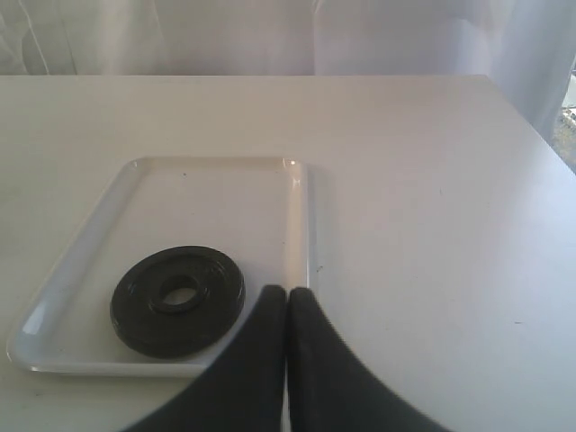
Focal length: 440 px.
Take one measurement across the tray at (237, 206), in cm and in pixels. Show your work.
Actual size ≈ 20.6 cm
Edges: (54, 266), (309, 266)
Apparent size = 309 - 54 = 255 px
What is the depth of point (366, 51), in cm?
67.9
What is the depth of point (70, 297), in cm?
34.1
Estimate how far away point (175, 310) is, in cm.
31.3
